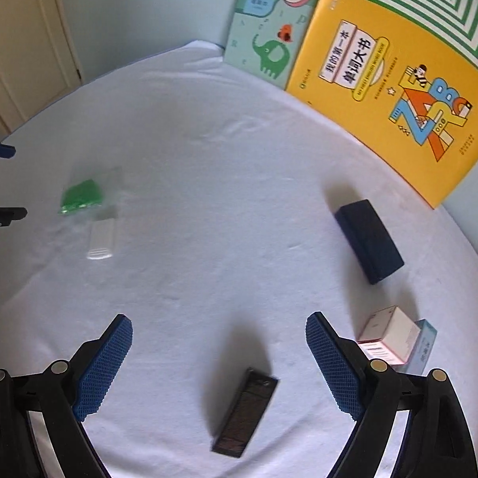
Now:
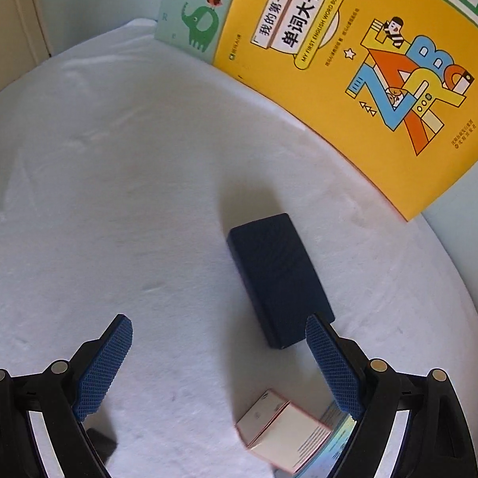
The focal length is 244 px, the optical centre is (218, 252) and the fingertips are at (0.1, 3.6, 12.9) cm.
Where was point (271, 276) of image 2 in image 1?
[371, 237]
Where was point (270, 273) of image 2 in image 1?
[368, 234]
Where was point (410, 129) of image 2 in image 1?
[432, 144]
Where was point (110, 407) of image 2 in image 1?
[268, 342]
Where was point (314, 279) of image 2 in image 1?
[391, 242]
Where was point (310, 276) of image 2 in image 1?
[388, 240]
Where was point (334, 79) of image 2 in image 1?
[380, 109]
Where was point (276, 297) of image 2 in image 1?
[374, 248]
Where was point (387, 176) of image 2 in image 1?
[418, 178]
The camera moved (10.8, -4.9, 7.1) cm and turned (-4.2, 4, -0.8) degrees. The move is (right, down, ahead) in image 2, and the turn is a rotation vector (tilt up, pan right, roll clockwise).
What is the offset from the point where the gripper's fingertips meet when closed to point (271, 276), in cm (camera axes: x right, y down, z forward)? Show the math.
Same point in image 1: (371, 237)
Lens distortion: too large to triangulate
Depth by eye ~ 16.1 cm
Right of the camera = (x - centre x) * depth / focal length = (271 - 218) * 16.1 / 244 = 3.5 cm
Down from the camera = (y - centre y) * depth / focal length = (276 - 252) * 16.1 / 244 = 1.6 cm
From the fingertips = (right, down, depth) - fingertips = (3.5, 1.6, 16.1) - (0.1, 3.6, 12.9) = (3.4, -2.0, 3.2) cm
Between the fingers? no
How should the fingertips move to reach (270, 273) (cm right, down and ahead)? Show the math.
Same point in image 1: (368, 234)
Lens distortion: too large to triangulate
Depth by eye ~ 16.2 cm
Right of the camera = (x - centre x) * depth / focal length = (270 - 218) * 16.2 / 244 = 3.5 cm
Down from the camera = (y - centre y) * depth / focal length = (273 - 252) * 16.2 / 244 = 1.4 cm
From the fingertips = (right, down, depth) - fingertips = (3.5, 1.4, 16.2) - (0.1, 3.6, 12.9) = (3.4, -2.2, 3.3) cm
Between the fingers? no
